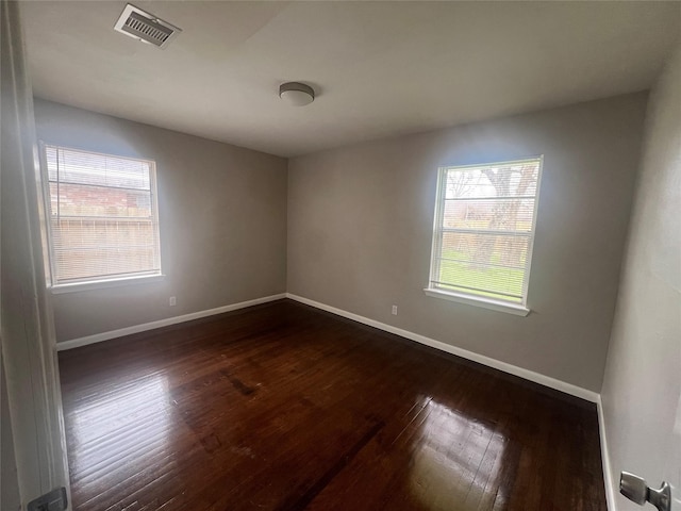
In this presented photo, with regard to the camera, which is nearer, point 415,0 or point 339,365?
point 415,0

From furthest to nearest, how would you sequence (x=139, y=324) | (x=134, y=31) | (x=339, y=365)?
(x=139, y=324) > (x=339, y=365) > (x=134, y=31)

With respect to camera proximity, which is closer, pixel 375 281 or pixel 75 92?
pixel 75 92

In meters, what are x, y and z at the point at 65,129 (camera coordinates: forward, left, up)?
(2.74, 2.70, 1.24)

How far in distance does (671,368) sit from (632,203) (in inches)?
68.4

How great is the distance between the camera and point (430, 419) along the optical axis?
6.84 ft

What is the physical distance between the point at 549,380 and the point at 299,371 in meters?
2.30

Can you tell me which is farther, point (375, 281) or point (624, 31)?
point (375, 281)

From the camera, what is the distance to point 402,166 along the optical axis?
134 inches

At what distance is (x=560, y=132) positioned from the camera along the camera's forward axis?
2367 mm

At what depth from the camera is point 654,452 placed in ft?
3.30

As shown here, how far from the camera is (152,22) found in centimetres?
156

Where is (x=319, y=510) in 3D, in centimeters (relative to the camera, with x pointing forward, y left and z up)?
(141, 10, -128)

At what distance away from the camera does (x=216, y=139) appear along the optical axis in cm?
382

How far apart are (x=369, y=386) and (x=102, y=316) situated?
3042mm

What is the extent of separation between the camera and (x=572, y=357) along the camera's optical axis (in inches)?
95.0

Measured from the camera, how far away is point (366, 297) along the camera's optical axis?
3.90 meters

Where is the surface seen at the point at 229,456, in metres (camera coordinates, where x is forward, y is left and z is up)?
(1.71, 0.68, -1.23)

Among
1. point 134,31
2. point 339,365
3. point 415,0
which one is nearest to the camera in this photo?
point 415,0

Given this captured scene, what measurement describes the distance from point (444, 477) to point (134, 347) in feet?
10.4

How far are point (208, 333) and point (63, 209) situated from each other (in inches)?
76.6

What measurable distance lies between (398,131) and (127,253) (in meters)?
3.51

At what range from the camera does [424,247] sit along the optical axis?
3.28 meters
